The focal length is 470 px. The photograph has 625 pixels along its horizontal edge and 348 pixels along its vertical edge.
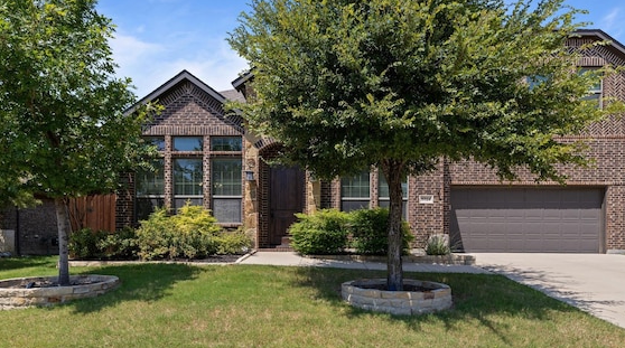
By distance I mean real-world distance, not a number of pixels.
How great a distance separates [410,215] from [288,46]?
325 inches

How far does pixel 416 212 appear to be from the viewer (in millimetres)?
13885

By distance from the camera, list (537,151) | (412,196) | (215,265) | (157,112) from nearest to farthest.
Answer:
(537,151)
(157,112)
(215,265)
(412,196)

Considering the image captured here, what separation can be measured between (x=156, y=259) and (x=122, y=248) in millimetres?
827

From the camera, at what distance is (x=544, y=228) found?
14933 mm

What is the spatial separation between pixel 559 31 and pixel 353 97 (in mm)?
3229

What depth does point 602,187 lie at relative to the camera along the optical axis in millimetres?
14693

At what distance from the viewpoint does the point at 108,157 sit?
8.61 m

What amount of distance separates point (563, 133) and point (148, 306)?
6.76m

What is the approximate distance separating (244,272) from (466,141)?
5.27 m

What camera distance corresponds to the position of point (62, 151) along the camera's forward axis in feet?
26.4

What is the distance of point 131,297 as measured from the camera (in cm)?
784

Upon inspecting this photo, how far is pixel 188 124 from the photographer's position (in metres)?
14.0

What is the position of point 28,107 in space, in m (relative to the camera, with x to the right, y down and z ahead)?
(-4.61, -1.07, 7.68)

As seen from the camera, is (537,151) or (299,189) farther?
(299,189)

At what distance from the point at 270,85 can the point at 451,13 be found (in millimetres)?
2906

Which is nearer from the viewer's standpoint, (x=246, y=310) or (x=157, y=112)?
(x=246, y=310)

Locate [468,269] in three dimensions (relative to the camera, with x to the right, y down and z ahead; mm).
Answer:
(3690, 2248, 11161)

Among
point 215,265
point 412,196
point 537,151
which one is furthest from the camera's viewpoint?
point 412,196

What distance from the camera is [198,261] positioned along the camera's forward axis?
11.2 metres

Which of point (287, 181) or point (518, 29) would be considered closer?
point (518, 29)

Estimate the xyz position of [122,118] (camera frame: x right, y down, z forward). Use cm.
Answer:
(-345, -102, 861)

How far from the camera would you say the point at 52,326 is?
6.47 meters
